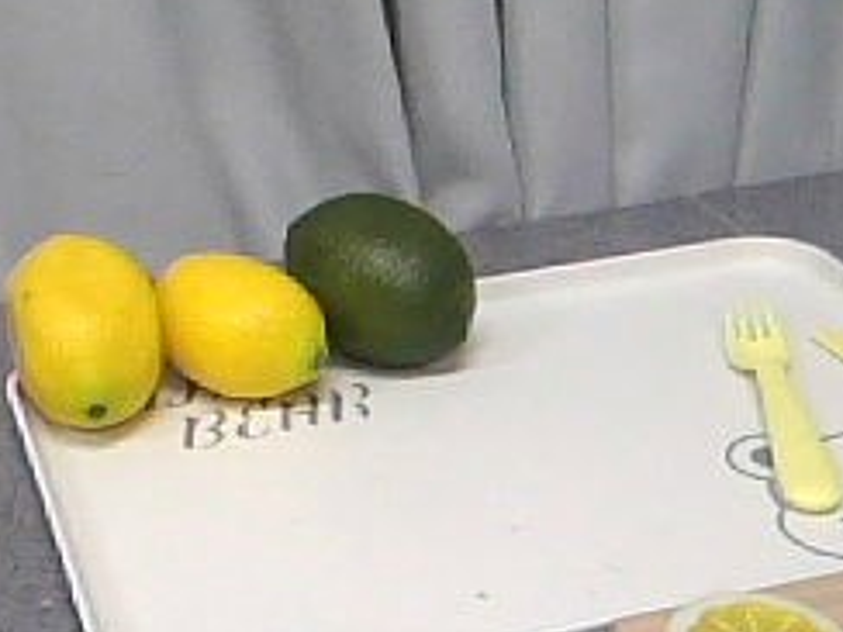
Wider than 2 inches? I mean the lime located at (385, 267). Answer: Yes.
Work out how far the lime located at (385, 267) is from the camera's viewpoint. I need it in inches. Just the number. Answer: 27.0
